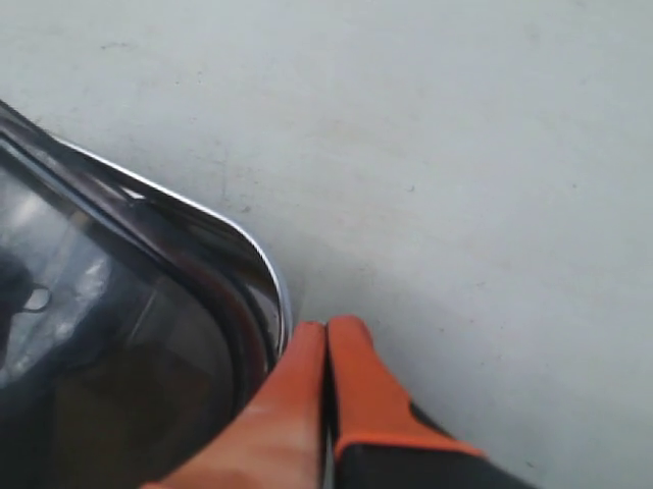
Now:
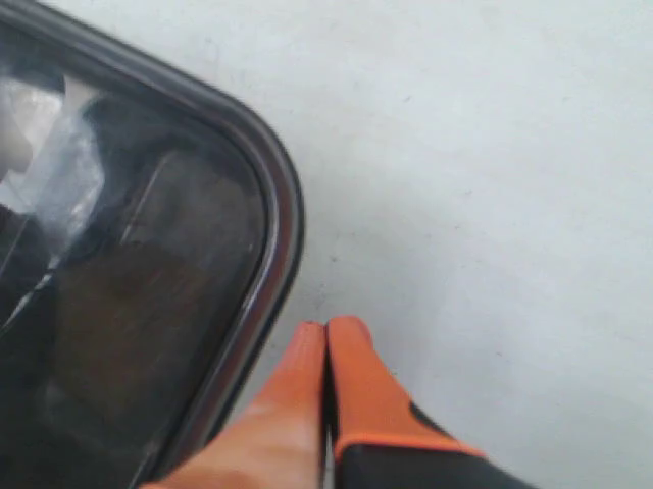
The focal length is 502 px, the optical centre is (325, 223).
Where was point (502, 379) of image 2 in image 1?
out of view
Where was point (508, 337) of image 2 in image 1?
[534, 442]
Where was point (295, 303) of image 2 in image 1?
hidden
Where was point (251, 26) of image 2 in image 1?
[258, 128]
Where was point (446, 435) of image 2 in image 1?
on the gripper
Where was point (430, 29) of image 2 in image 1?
[430, 122]
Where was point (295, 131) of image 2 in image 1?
[301, 225]
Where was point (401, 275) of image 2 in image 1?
[414, 372]
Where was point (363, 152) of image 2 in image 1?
[369, 243]
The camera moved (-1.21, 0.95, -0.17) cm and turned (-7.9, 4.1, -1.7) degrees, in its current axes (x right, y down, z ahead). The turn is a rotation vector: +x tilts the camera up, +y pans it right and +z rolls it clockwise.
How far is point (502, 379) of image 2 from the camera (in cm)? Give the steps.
Same point in image 1: out of view, so can't triangulate
Depth by eye ≈ 19.6 cm
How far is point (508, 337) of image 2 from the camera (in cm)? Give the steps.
Same point in image 1: (534, 442)
Lens distortion: small
With the camera's turn undone = (534, 442) rotated by (7.9, -4.1, 1.7) degrees = (479, 364)
Disparity in x = 479 − 508 = -29 px
Pixels from centre = 479 − 325 = 154 px
Depth = (focal length × move right − pixels from centre × move ahead) / disparity = (502 × (-1.21) − 154 × (-0.17)) / (-29) = (-607.42 − (-26.18)) / (-29) = -581.24 / (-29) = 20.0 cm
